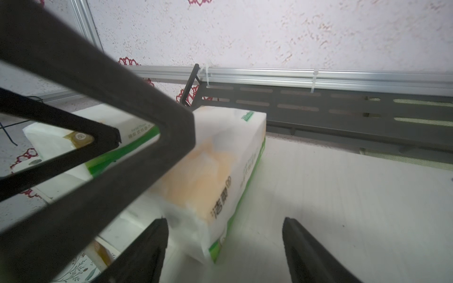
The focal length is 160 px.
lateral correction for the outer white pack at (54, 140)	left
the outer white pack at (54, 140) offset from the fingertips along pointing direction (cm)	7
